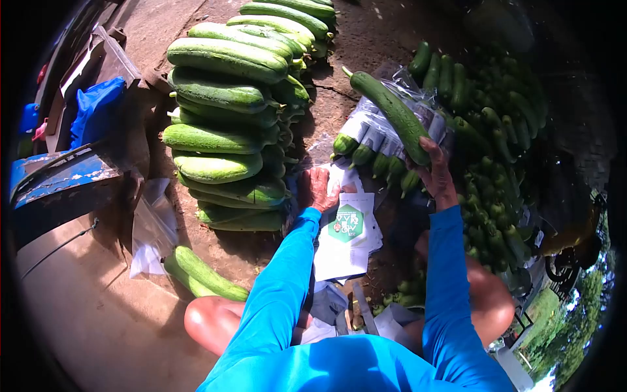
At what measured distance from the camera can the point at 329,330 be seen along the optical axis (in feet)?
1.502

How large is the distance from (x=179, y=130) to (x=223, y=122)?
0.103 meters

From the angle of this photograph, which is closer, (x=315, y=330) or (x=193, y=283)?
(x=315, y=330)

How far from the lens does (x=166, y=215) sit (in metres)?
0.544

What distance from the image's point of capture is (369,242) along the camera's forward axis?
645 mm

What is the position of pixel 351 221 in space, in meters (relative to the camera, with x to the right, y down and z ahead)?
(0.105, 0.053, 0.623)

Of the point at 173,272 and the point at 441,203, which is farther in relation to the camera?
the point at 173,272

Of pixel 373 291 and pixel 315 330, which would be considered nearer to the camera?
pixel 315 330

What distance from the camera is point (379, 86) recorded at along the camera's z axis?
0.340 metres

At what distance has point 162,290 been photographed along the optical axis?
2.024 feet

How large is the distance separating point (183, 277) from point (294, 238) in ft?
1.478

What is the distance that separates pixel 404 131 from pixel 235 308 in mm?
508

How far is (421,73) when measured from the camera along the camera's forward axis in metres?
0.505

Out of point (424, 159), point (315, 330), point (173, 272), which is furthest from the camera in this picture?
point (173, 272)

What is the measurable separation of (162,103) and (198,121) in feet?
1.345

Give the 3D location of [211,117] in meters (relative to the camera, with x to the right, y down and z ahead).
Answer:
(-0.192, -0.156, 0.299)

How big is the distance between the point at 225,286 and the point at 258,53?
0.648 m

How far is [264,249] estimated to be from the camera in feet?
2.040

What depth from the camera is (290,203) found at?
1.973ft

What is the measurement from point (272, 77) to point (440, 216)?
0.380 meters

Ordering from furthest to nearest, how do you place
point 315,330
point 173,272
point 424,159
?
point 173,272
point 315,330
point 424,159

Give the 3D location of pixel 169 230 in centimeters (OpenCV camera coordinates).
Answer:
(-52.5, 9.0, 56.4)

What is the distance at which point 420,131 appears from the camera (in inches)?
12.59
